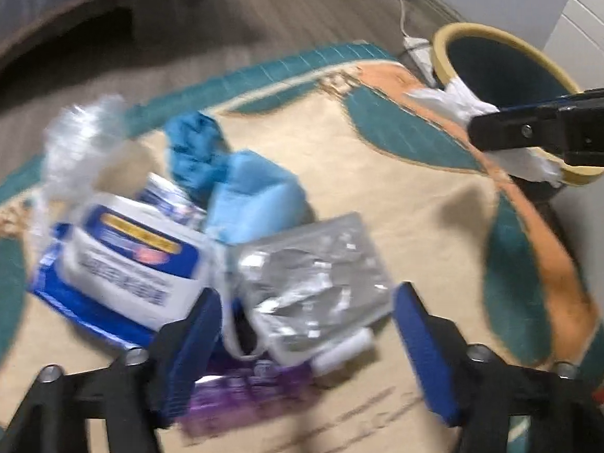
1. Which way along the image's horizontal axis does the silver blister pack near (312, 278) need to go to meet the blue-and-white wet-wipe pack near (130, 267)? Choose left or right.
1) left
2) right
1
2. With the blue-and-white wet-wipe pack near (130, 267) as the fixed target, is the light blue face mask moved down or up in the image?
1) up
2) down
2
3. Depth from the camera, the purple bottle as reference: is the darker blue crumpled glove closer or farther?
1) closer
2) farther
2
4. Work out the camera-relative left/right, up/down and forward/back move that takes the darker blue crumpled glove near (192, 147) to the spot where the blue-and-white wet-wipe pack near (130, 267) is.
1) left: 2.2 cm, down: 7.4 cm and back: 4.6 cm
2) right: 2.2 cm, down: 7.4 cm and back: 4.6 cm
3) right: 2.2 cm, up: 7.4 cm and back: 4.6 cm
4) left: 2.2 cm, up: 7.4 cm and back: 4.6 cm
1
